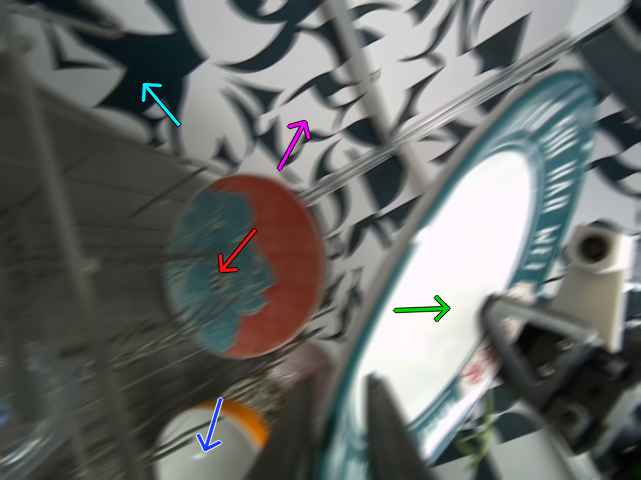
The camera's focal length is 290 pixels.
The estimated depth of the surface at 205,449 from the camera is 300 mm.
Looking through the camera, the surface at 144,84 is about 481 mm away.
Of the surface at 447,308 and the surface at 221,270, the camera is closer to the surface at 447,308.
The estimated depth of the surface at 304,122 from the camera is 684 mm.
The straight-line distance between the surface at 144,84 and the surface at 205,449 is 502 mm.
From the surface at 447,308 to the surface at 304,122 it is 608 mm.
